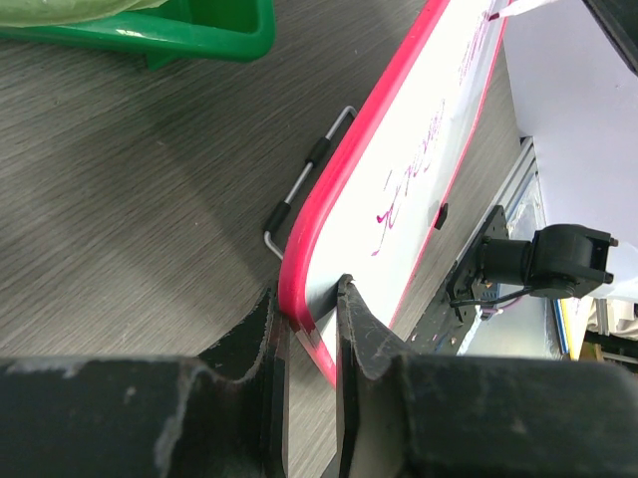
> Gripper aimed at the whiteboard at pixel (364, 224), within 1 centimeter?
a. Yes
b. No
b. No
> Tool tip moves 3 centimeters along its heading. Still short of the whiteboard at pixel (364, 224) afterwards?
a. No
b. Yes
a. No
